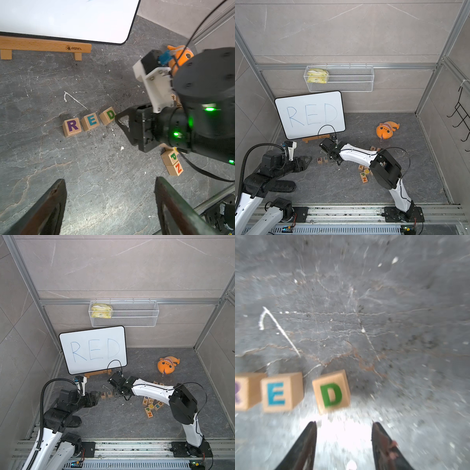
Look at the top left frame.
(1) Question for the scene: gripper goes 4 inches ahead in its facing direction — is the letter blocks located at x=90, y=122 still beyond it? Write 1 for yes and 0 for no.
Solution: 1
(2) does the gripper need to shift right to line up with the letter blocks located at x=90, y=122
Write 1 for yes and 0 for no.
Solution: 0
